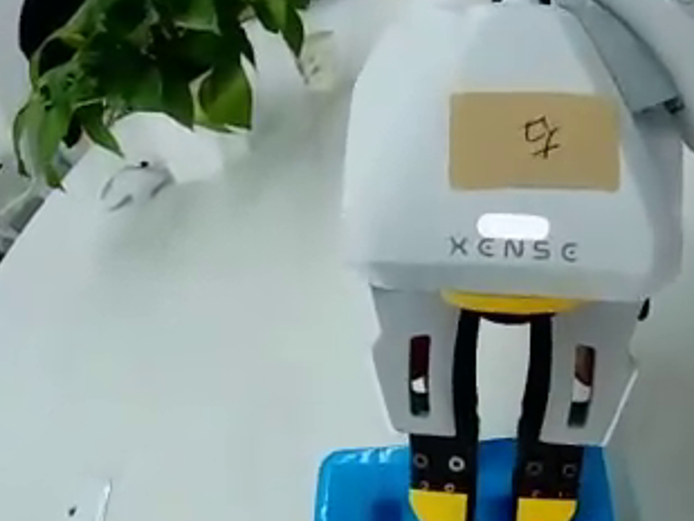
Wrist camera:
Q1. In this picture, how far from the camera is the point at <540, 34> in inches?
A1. approx. 2.6 in

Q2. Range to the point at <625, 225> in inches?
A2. approx. 2.4 in

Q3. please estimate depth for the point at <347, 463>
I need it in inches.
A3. approx. 7.7 in

